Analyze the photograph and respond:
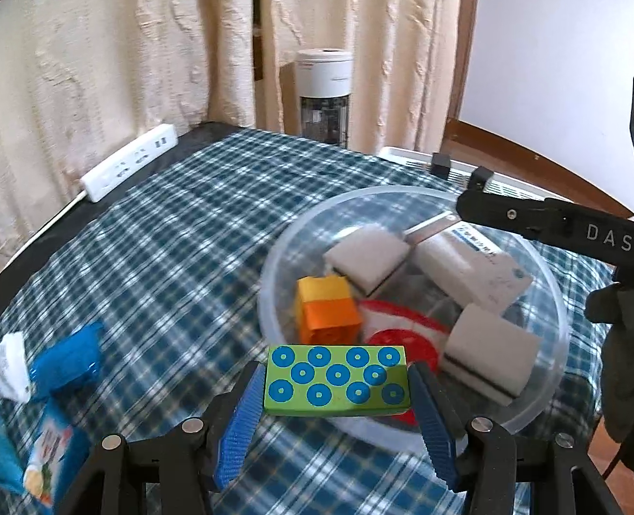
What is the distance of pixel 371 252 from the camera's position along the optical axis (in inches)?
8.39

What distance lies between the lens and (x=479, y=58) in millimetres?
1682

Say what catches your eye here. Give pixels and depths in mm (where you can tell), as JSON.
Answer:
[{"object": "checked cloth", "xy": [183, 249], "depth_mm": 268}, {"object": "small snack packet", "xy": [50, 452]}, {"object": "blue wrapper", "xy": [69, 362]}, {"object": "clear bowl", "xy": [551, 287]}, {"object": "white power strip", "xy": [130, 169], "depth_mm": 403}, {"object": "white box", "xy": [476, 271], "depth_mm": 196}]

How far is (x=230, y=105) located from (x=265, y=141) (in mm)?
150

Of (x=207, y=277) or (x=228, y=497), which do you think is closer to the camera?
(x=228, y=497)

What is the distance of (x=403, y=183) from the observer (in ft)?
1.06

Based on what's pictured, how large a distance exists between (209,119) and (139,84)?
183 millimetres

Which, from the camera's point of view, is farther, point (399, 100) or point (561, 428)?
point (399, 100)

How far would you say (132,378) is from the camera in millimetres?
176

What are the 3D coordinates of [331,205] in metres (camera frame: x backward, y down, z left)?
(-0.249, -0.044, -0.012)

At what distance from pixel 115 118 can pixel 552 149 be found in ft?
8.83

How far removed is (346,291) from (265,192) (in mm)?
182

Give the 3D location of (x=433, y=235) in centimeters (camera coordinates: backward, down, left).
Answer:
(-22.5, -1.9, -9.3)

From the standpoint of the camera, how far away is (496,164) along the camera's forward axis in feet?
6.49

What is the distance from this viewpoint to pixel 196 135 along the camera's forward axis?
19.12 inches

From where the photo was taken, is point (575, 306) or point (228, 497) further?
point (575, 306)

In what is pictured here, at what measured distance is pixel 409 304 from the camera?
212mm

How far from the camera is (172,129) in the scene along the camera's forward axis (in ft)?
1.46
